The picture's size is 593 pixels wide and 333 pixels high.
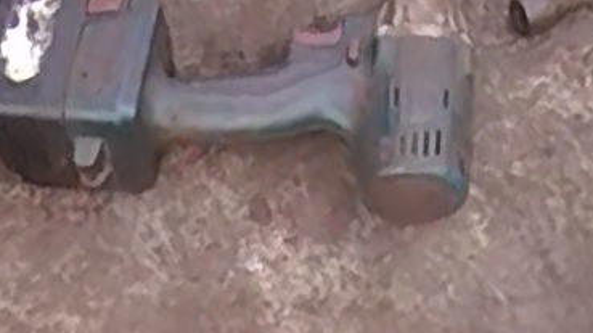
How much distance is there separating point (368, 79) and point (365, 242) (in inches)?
3.29

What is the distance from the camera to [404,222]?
1.666 ft

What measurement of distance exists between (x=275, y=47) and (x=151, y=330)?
0.591 ft

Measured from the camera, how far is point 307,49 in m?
0.530

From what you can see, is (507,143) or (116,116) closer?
(116,116)

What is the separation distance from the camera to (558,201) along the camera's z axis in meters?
0.526

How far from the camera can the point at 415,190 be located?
480 millimetres

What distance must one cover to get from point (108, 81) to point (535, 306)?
0.236m

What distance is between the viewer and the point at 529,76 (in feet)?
1.879

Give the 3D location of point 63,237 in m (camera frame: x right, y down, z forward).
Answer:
(-0.122, 0.037, 0.539)

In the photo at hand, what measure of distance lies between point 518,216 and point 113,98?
0.701ft

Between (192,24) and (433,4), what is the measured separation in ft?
0.502

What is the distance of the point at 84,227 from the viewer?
1.775 feet

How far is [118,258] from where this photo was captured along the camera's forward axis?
1.736 feet

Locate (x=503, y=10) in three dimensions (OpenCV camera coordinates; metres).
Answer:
(0.122, -0.091, 0.595)

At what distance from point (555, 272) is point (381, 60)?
138 mm

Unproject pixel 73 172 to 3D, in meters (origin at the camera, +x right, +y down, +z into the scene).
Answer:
(-0.112, 0.003, 0.514)

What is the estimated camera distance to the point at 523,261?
51.2 cm

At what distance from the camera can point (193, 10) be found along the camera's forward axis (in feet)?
2.017

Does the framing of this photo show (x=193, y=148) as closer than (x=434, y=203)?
No
